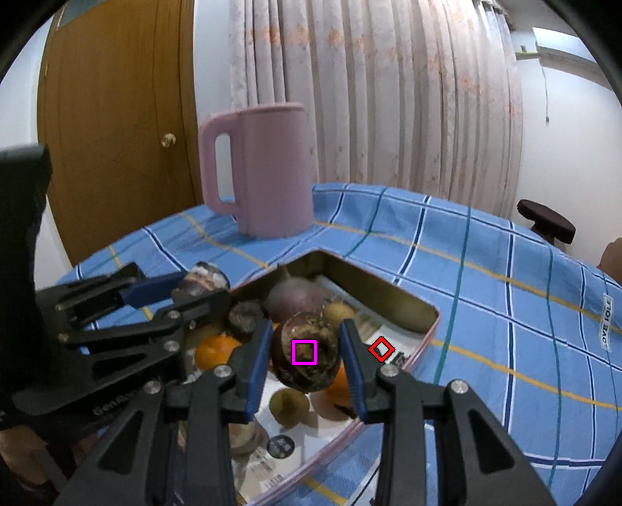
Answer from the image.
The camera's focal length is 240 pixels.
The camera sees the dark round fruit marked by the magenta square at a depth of 0.100 meters.
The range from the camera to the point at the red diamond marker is 0.191 meters.
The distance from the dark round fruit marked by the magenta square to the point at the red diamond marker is 0.119 meters.
